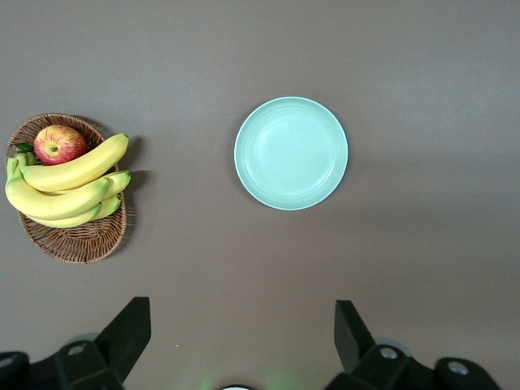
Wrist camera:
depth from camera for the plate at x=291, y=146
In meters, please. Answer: 0.572
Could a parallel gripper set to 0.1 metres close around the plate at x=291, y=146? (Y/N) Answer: N
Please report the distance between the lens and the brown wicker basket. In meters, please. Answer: 0.615
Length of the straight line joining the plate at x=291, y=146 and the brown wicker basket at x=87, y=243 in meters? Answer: 0.439
